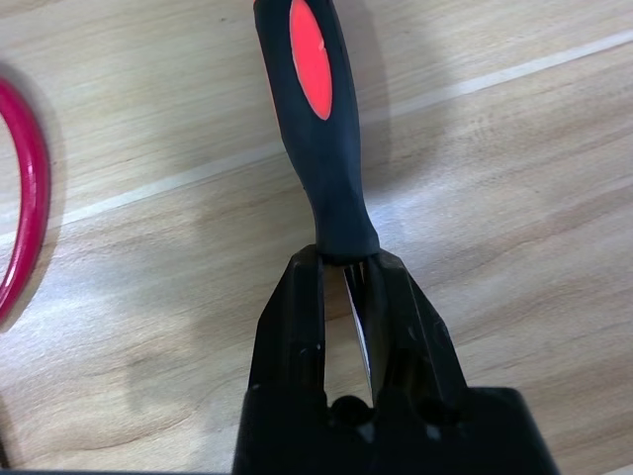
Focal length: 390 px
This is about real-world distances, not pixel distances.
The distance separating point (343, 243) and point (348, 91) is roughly 1.6 in.
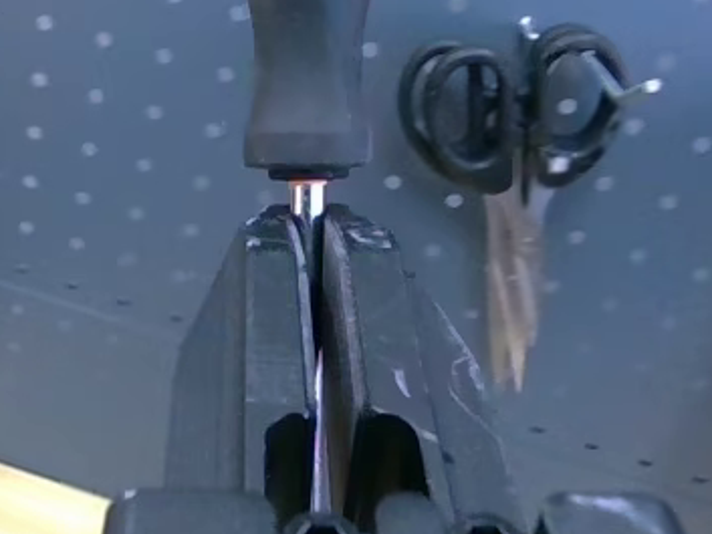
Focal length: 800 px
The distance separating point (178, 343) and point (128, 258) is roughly 1.9 in.
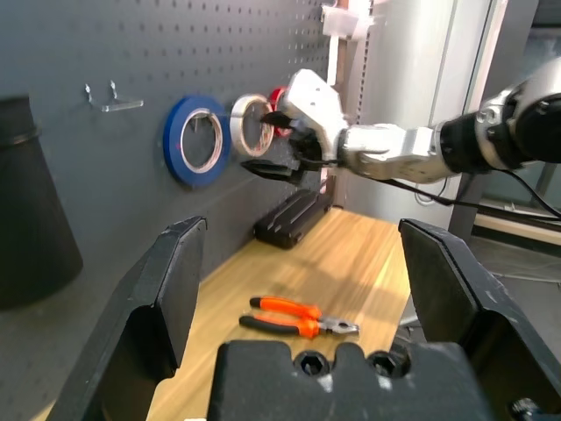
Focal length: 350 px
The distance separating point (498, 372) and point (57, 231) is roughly 9.4 in.
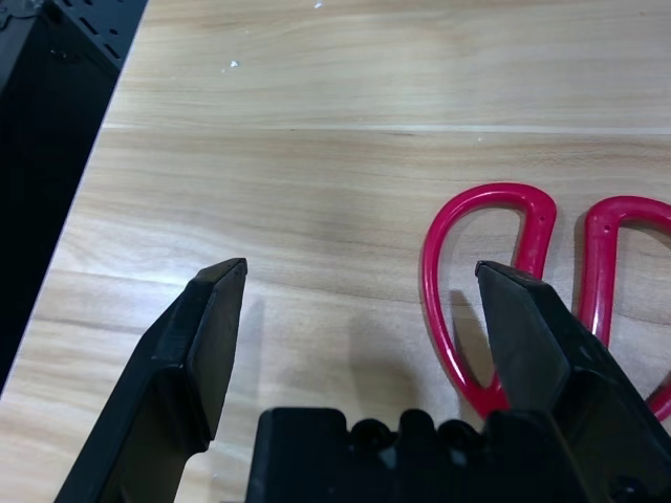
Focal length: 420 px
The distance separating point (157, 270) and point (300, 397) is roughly 3.3 in.
